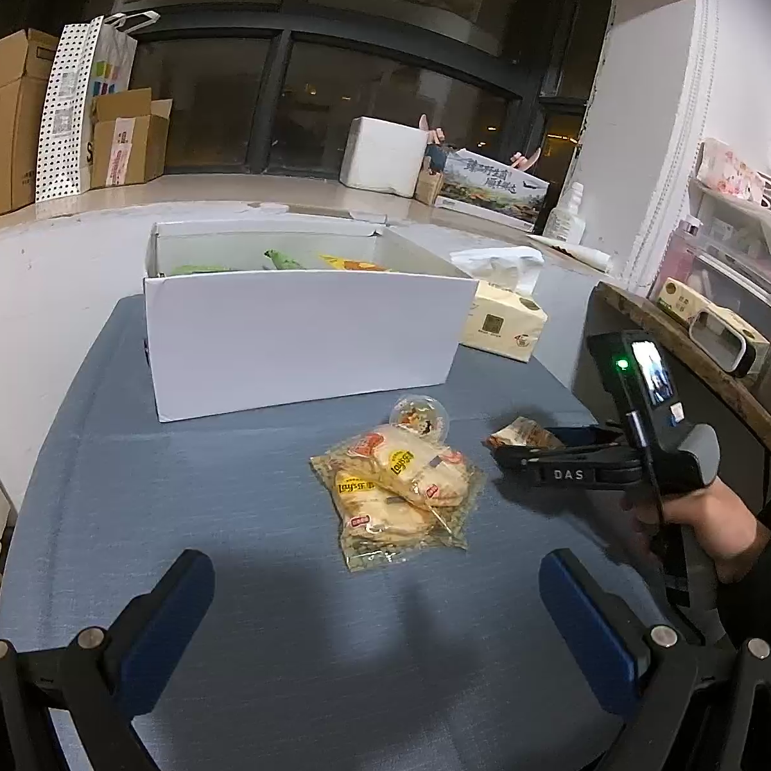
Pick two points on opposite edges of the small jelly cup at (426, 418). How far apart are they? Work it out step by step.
True size: about 4.7 cm
Edges: (395, 404), (448, 428)
Apparent size = sqrt((448 - 395)^2 + (428 - 404)^2) = 58 px
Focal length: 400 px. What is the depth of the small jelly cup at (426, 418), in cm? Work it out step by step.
Depth = focal length * true size / apparent size = 400 * 4.7 / 58 = 32.4 cm
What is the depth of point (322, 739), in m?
0.148
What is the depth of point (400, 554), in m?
0.240
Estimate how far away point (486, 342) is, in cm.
49.6
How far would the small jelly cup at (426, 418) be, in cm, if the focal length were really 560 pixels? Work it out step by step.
Depth = focal length * true size / apparent size = 560 * 4.7 / 58 = 45.4 cm
